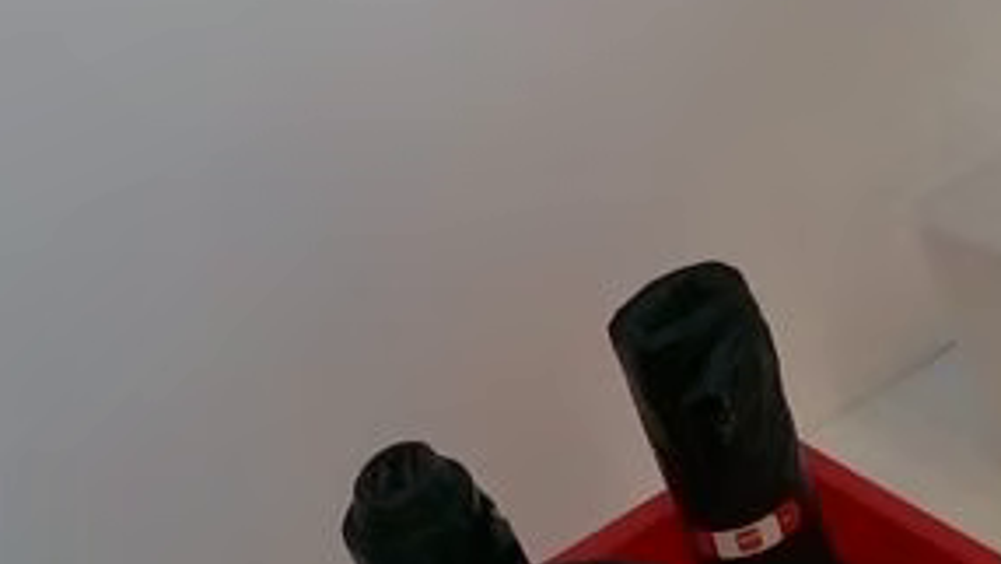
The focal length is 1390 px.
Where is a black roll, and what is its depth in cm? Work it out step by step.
Location: (691, 338)
Edges: (688, 525), (806, 481)
Size in the image = sqrt((806 - 688)^2 + (525 - 481)^2) = 126 px
Actual size ≈ 3.8 cm
Distance from the camera = focal length * actual size / size in the image = 1390 * 3.8 / 126 = 41.9 cm
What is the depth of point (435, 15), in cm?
51.5
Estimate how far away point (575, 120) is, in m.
0.55
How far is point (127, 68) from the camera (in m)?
0.47
